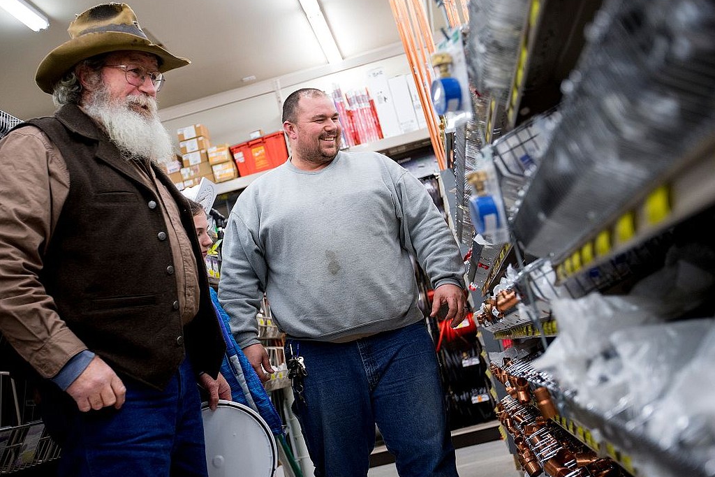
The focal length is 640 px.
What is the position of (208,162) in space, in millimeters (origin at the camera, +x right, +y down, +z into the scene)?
(-1296, -661, 5516)

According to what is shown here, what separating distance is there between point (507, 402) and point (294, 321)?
1168 millimetres

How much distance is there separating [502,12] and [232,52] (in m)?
4.88

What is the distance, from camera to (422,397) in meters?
2.20

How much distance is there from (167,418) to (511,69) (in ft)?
4.09

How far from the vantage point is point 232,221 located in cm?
258

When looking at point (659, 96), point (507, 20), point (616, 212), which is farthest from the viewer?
point (507, 20)

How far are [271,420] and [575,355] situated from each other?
6.69ft

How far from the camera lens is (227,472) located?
7.00ft

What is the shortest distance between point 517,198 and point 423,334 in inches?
45.7

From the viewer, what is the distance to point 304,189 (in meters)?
2.47

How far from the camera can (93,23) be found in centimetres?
210

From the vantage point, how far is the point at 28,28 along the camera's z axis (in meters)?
4.59

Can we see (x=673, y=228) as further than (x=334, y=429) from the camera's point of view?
No

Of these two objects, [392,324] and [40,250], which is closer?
[40,250]

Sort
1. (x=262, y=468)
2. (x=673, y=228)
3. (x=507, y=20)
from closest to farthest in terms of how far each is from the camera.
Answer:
(x=507, y=20)
(x=673, y=228)
(x=262, y=468)

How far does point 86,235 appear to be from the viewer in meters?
1.67

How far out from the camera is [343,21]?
18.2 feet

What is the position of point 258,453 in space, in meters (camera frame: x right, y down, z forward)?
(-0.33, 0.72, 2.14)

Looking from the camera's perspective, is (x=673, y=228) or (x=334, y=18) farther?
(x=334, y=18)

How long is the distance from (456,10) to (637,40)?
1.93m

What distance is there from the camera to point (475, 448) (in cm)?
490

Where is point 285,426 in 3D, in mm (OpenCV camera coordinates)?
(-505, 1311, 4442)
